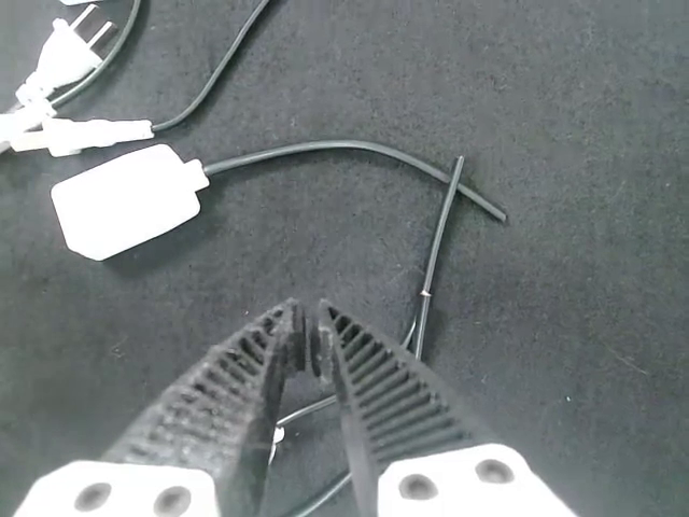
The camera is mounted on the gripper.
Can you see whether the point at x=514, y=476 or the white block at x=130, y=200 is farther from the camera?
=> white block at x=130, y=200
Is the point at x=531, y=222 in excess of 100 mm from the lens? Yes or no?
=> Yes.
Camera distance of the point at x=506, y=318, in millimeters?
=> 183
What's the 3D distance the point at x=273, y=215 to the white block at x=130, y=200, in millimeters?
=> 54
